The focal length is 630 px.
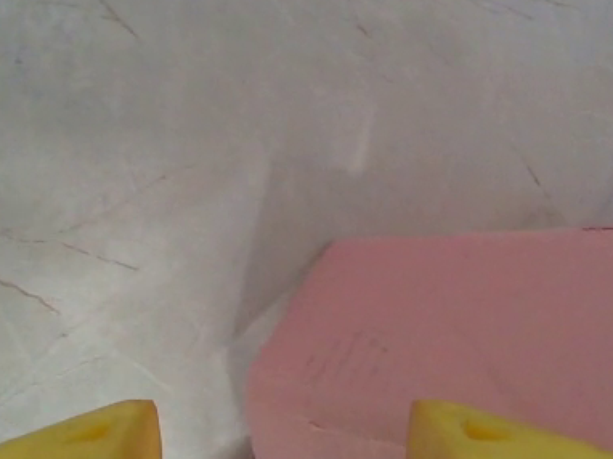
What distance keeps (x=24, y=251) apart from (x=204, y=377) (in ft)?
0.164

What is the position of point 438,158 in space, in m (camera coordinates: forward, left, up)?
(0.182, -0.038, 0.021)

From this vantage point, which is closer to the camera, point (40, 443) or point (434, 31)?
point (40, 443)

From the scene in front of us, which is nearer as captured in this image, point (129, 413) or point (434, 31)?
point (129, 413)

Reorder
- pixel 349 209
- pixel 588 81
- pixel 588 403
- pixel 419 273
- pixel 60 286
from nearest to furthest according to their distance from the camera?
pixel 588 403, pixel 60 286, pixel 419 273, pixel 349 209, pixel 588 81

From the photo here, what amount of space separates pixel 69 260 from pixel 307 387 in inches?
2.01

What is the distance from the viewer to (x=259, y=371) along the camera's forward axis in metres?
0.131

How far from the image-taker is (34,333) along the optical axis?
0.116 metres

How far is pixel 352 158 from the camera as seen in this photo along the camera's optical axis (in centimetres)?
16.0

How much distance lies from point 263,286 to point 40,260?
0.171 ft

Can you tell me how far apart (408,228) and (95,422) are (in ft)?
0.374

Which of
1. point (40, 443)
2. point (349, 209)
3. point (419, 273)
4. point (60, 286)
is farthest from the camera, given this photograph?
point (349, 209)

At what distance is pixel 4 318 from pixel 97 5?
0.197 feet

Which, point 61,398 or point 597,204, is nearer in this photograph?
point 61,398

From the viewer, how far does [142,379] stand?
0.132 m

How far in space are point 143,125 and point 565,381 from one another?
88 millimetres

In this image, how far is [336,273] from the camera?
150mm

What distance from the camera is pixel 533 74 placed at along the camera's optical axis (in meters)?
0.207

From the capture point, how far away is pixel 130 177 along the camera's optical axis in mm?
123

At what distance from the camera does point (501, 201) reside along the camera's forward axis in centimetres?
20.4

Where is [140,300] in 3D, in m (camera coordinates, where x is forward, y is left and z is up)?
(0.129, 0.034, -0.015)

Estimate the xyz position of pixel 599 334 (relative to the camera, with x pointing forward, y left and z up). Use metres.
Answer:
(0.106, -0.048, -0.017)

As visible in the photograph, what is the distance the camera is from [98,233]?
12.1 centimetres
